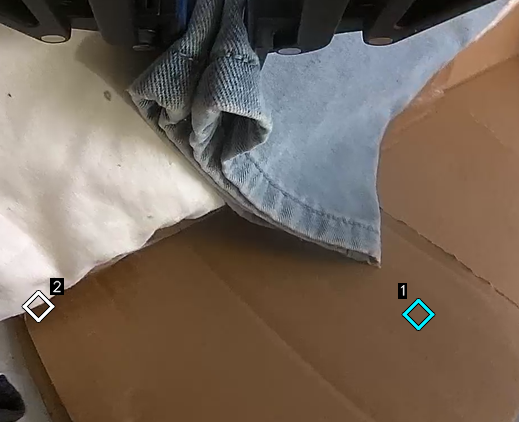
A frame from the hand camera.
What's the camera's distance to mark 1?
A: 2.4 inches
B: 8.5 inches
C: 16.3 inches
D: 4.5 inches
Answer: B
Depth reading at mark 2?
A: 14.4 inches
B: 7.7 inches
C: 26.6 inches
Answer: B
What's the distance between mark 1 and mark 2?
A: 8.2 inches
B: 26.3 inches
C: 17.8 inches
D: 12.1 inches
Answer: A
